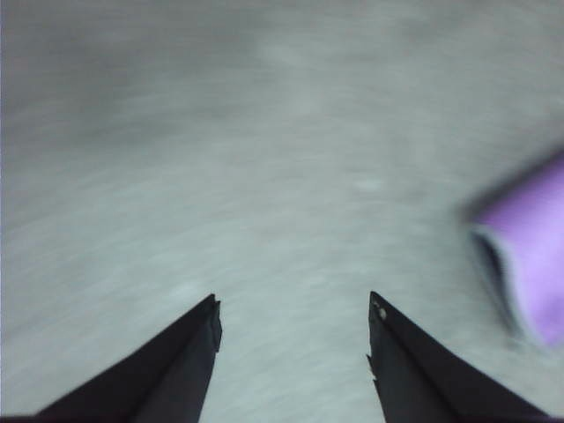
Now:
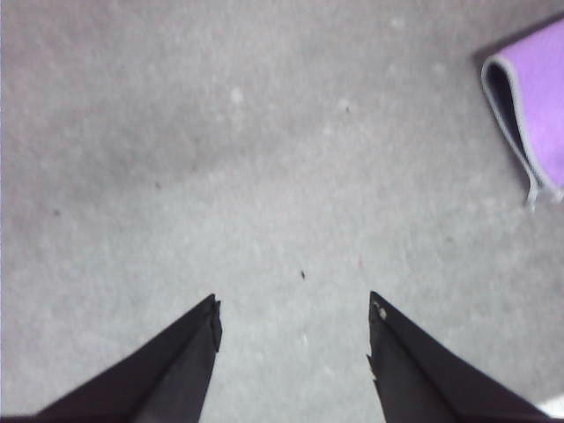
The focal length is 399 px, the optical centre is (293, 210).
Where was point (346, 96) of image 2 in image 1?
[310, 273]
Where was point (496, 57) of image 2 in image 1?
[486, 231]
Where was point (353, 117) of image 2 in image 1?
[320, 293]
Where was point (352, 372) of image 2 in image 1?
out of view
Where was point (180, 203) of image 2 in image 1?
hidden
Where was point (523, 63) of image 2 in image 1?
[517, 238]
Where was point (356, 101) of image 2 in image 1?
[322, 277]
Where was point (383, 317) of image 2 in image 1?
on the gripper
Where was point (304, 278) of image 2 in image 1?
out of view
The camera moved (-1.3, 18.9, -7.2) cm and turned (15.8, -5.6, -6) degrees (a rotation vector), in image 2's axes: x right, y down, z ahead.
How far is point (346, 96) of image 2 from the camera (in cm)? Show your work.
Match in image 1: (310, 273)
Lens distortion: small
Without the rotation = (310, 273) rotated by (-15.8, 5.6, 6) degrees = (339, 399)
Disparity in y = 399 - 96 = 303 px
Pixels from centre = 399 - 210 = 189 px
Depth = (focal length × move down - pixels from centre × move ahead) / disparity = (399 × 18.9 - 189 × (-7.2)) / 303 = (7541.1 - (-1360.8)) / 303 = 8901.9 / 303 = 29.4 cm
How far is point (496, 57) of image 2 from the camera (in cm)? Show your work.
Match in image 1: (486, 231)
Lens distortion: small
Without the rotation = (486, 231) rotated by (-15.8, 5.6, 6) degrees = (542, 376)
Disparity in y = 376 - 57 = 319 px
Pixels from centre = 376 - 210 = 166 px
Depth = (focal length × move down - pixels from centre × move ahead) / disparity = (399 × 18.9 - 166 × (-7.2)) / 319 = (7541.1 - (-1195.2)) / 319 = 8736.3 / 319 = 27.4 cm
